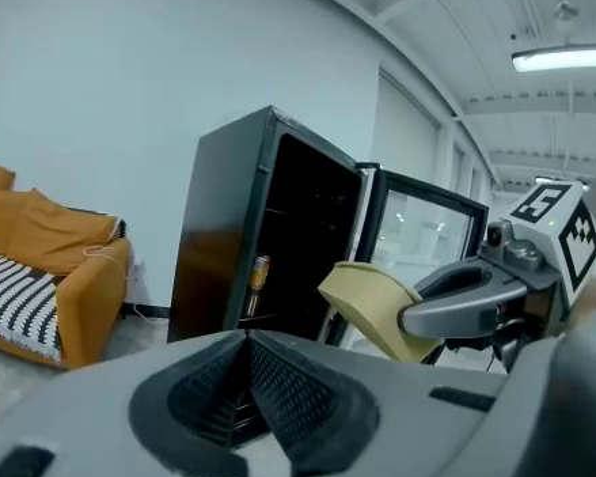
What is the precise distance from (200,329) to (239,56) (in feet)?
4.880

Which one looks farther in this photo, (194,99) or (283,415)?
(194,99)

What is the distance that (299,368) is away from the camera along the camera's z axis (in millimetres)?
70

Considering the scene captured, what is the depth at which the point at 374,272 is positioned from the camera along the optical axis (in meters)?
0.184

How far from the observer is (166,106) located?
84.3cm

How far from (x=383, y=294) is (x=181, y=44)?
1527 mm

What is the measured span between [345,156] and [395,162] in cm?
206.7

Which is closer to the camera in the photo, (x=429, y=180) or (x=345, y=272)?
(x=345, y=272)

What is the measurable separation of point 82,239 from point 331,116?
175.9 centimetres

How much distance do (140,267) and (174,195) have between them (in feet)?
1.568

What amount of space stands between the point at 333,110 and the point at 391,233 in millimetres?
1275

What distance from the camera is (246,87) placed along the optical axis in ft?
3.473

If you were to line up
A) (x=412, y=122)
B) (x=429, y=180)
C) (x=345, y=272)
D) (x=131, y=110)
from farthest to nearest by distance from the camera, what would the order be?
(x=429, y=180), (x=412, y=122), (x=131, y=110), (x=345, y=272)

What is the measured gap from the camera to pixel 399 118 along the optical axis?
215.1cm

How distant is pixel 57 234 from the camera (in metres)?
0.512

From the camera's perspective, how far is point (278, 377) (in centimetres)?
7.8

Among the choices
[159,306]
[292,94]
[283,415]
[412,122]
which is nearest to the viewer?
[283,415]

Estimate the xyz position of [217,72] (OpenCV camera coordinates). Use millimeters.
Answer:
(-423, -1001, 949)

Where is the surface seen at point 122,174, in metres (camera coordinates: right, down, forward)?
(-0.909, -0.345, 0.799)

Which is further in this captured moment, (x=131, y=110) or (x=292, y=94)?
(x=292, y=94)

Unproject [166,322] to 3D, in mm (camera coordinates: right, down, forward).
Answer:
(-789, 545, 1051)

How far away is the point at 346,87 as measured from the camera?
147.8cm

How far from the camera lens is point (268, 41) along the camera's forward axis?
3.485 ft
